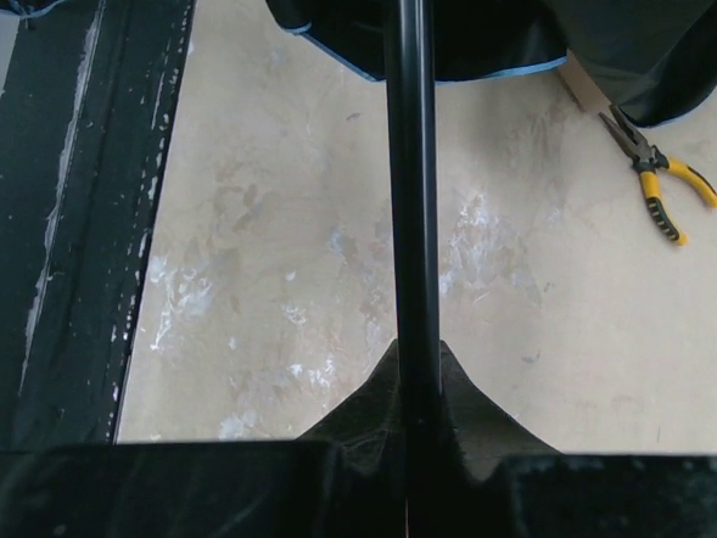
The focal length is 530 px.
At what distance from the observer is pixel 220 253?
0.444 meters

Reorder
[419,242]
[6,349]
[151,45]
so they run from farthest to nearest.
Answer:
[151,45] > [6,349] > [419,242]

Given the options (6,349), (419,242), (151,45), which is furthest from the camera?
(151,45)

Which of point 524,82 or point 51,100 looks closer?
point 51,100

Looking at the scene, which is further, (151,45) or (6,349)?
(151,45)

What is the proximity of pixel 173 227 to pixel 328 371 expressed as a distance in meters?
0.169

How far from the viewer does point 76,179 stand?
0.427m

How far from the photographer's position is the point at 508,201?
48.9 centimetres

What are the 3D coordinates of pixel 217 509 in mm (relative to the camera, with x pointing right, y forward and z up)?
(-8, 33, -14)

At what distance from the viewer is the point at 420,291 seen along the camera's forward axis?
96 mm

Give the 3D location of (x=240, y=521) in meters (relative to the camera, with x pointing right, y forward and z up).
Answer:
(-0.007, 0.032, -0.015)

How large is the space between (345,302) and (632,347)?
0.951 ft

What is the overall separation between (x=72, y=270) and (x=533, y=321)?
38.2cm

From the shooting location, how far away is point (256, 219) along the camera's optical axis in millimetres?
451

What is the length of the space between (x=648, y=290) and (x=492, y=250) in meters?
0.176

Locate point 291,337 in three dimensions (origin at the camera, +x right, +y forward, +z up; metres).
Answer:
(-0.053, 0.444, -0.057)

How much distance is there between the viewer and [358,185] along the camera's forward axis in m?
0.468

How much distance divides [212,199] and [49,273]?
0.127m

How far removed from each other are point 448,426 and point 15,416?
0.409m

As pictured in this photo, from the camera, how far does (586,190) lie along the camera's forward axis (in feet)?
1.652

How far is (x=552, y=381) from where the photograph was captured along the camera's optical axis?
47.6 centimetres

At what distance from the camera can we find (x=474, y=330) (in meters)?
0.470

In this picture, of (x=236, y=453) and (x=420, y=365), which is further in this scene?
(x=420, y=365)
